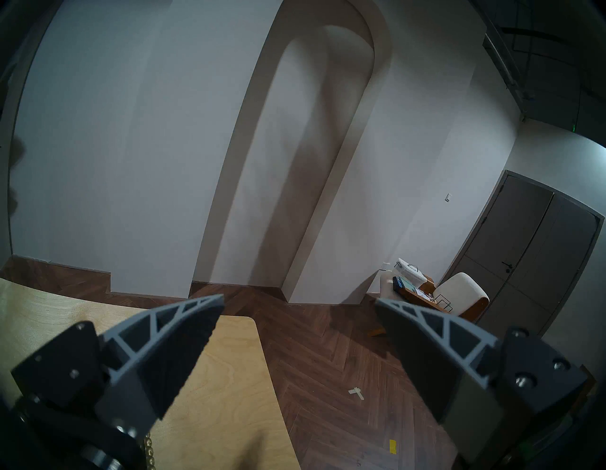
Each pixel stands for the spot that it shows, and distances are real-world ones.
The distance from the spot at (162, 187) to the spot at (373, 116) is 4 feet.
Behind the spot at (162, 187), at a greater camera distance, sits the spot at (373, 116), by 1 foot.
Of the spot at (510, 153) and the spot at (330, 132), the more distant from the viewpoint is the spot at (510, 153).
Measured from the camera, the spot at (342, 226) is 6 feet away.
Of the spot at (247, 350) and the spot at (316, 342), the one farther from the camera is the spot at (316, 342).
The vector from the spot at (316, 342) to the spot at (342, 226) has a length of 3 feet.
